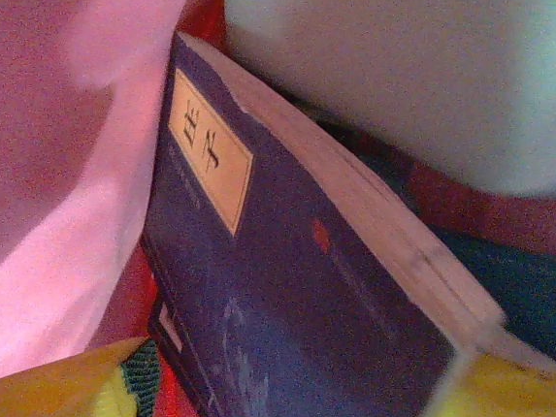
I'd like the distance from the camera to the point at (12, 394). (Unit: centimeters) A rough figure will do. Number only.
7
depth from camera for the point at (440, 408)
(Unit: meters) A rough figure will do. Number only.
0.07
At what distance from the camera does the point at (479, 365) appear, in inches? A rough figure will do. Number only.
3
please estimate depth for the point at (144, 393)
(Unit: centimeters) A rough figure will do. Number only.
9
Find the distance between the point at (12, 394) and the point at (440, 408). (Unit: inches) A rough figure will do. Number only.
3
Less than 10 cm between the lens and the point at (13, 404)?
yes
